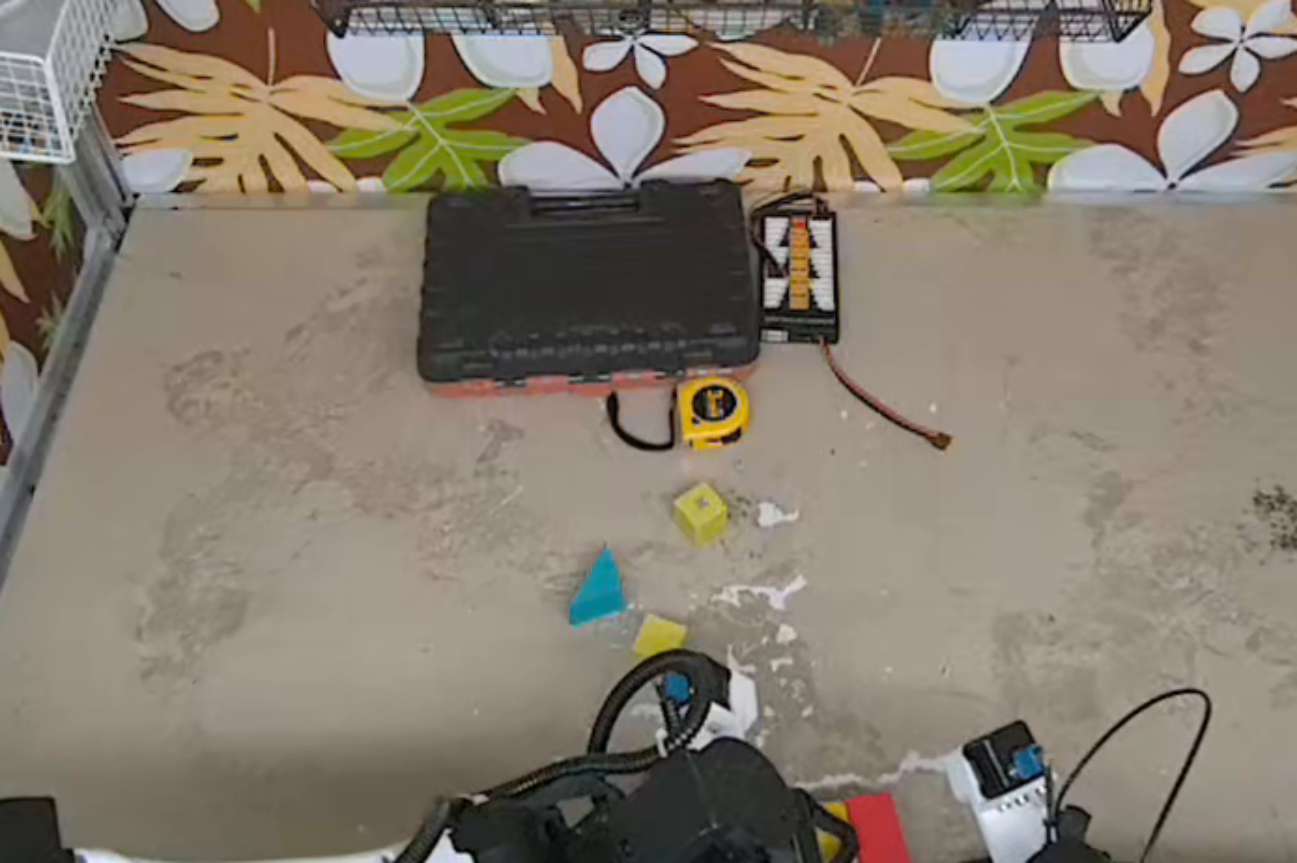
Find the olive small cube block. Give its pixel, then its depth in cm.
(703, 512), 99.5 cm
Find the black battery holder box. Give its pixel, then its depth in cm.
(798, 251), 117.8 cm
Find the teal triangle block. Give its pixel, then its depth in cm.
(602, 593), 98.1 cm
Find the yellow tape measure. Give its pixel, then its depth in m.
(714, 408), 1.059 m
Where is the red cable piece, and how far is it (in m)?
(864, 400), 1.093 m
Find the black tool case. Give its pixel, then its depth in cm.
(591, 282), 113.7 cm
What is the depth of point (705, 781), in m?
0.617
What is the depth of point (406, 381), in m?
1.093
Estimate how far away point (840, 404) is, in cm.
108.6
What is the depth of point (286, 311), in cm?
116.7
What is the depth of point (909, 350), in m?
1.124
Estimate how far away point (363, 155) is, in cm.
123.9
